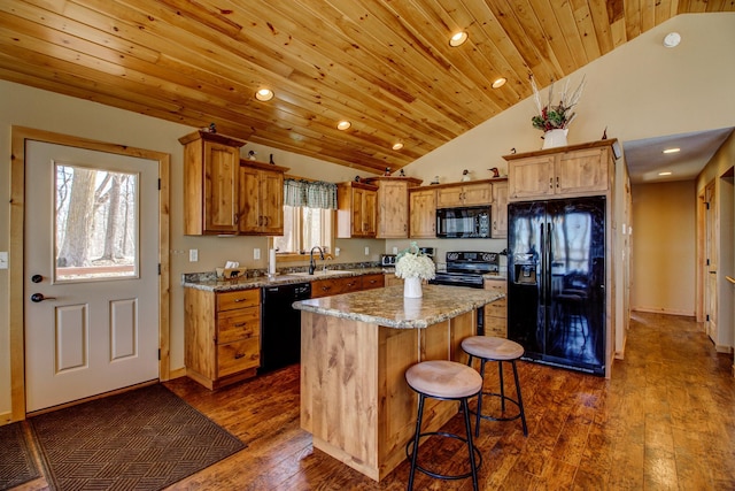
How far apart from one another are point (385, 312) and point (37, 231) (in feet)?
8.97

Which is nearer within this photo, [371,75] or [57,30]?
[57,30]

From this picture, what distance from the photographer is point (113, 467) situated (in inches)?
81.1

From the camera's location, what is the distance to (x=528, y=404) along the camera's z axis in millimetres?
2871

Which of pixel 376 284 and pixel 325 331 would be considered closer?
pixel 325 331

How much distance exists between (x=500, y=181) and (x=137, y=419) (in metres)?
4.46

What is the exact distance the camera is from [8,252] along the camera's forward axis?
2.54 m

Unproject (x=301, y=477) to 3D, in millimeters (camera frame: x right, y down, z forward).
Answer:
(-366, 1285, 1959)

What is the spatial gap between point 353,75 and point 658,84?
130 inches

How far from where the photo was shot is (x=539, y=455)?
7.11 feet

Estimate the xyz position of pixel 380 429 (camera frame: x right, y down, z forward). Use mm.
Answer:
(72, 1000, 1926)

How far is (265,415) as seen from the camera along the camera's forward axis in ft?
8.80

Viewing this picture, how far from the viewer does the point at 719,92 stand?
356 centimetres

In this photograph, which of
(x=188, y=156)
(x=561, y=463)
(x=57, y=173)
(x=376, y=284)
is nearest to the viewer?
(x=561, y=463)

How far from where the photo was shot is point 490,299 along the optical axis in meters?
2.45

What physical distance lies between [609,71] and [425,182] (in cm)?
261

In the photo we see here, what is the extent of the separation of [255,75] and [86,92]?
1301mm

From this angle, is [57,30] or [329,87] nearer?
[57,30]

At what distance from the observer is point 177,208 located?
343 cm

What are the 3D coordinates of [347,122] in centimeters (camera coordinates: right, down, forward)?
(-23, -143, 411)

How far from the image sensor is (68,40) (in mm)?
2291

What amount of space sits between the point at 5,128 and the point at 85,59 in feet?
2.58

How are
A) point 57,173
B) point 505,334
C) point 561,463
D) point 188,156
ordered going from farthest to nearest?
point 505,334 > point 188,156 > point 57,173 > point 561,463
